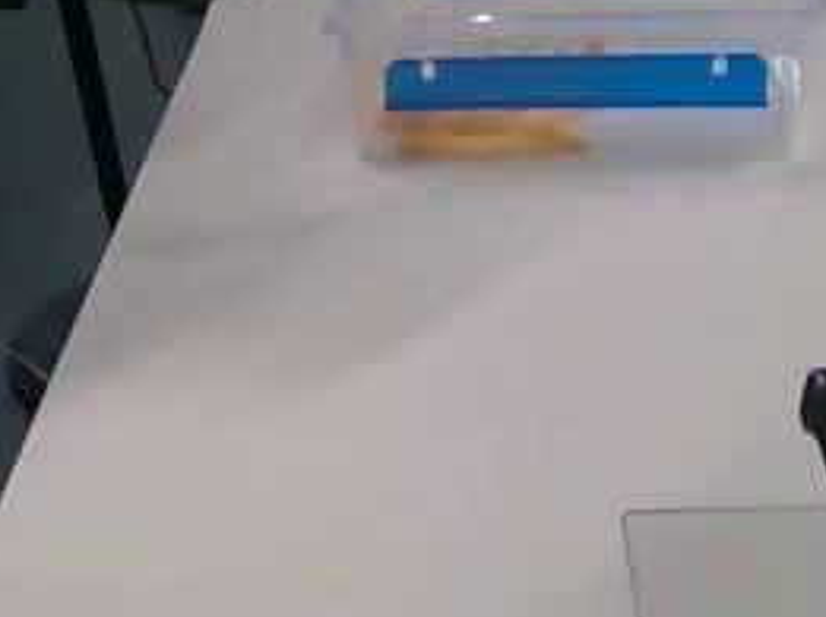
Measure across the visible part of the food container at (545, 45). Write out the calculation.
Real size: about 17.8 cm
Opposite edges: (344, 54), (818, 34)
Size in the image = sqrt((818 - 344)^2 + (54 - 34)^2) = 474 px
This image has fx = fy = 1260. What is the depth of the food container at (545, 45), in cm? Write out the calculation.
Distance = focal length * real size / size in the image = 1260 * 17.8 / 474 = 47.3 cm
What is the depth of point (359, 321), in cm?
43.1
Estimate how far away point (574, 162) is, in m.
0.510
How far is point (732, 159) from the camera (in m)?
0.502
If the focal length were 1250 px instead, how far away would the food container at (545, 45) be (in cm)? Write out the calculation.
Distance = focal length * real size / size in the image = 1250 * 17.8 / 474 = 46.9 cm
